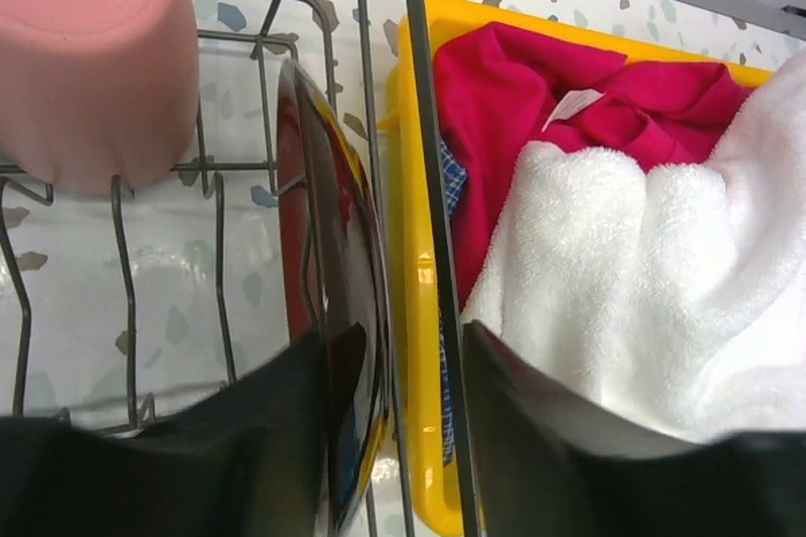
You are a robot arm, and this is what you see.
To keep a napkin apart from the pink cup at (78, 31), which side of the photo, left or right, should it be placed on?
Right.
Moving the pink cup at (78, 31) away from the photo's centre by pulling: which side is the puller on, left or right?
Left.
